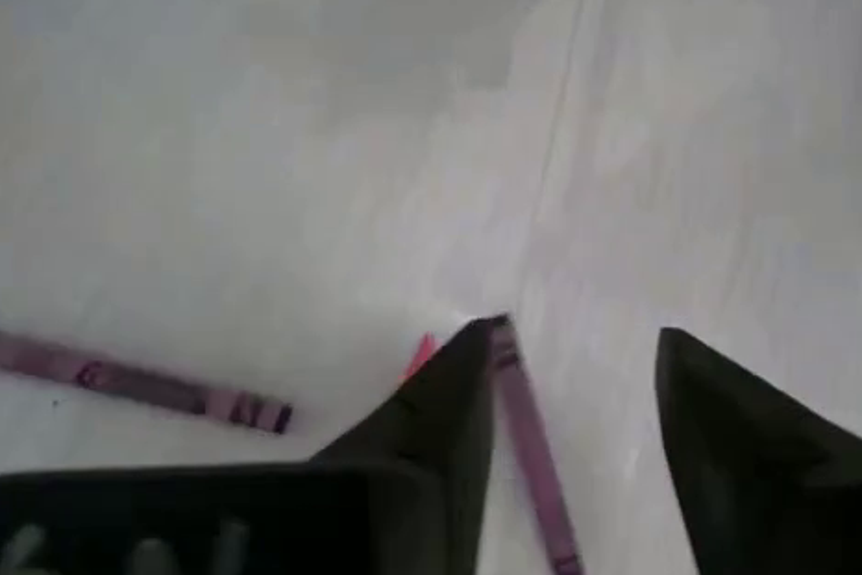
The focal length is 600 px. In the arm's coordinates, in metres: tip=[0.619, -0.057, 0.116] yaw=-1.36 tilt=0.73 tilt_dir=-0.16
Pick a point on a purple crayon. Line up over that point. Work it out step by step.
Purple crayon: pixel (17, 354)
Where the gripper would land: (477, 386)
Offset right in the picture ≈ -0.114 m
Offset up in the picture ≈ 0.004 m
Picture right, in the arm's axes = (cos(yaw), sin(yaw)) = (cos(-1.36), sin(-1.36)) = (0.209, -0.978)
Picture up, in the arm's axes = (-sin(yaw), cos(yaw)) = (0.978, 0.209)
Move = offset right · picture right + offset up · picture up = -0.114 · (0.209, -0.978) + 0.004 · (0.978, 0.209) = (-0.020, 0.112) m
Target = tip + move = (0.619, -0.057) + (-0.020, 0.112) = (0.599, 0.055) m
Distance to move = √((-0.020)² + 0.112²) = 0.114 m
Lined up to begin with (within 0.02 m)? 0.114 ≥ 0.02, so no
